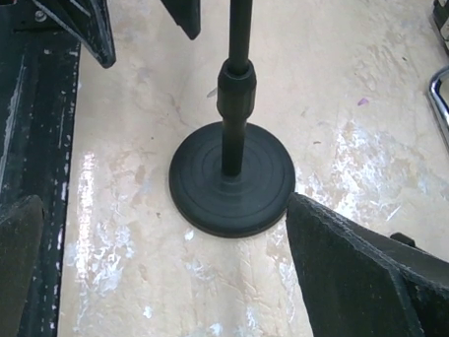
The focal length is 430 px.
In this image, the black stand pole seen at [231, 168] sits on the gripper's right.
The fingertips would draw level with the black stand pole seen at [231, 168] after a forward move of 15.0 cm.
